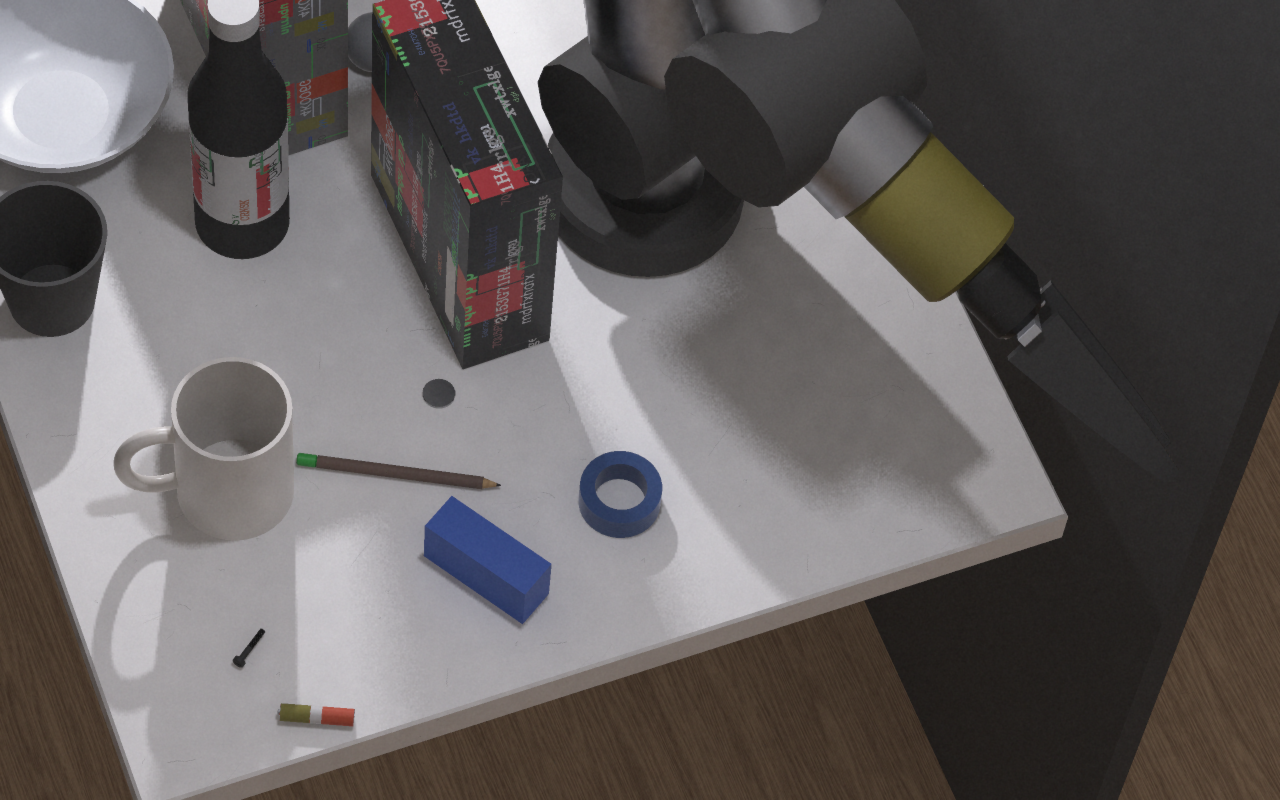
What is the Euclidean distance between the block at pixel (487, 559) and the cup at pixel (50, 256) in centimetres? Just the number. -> 35
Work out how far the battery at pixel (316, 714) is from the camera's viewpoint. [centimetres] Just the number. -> 239
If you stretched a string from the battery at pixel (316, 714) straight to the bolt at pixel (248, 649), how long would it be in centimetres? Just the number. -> 6
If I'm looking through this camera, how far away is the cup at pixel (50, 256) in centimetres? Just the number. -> 254
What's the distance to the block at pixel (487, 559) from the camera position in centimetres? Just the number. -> 242
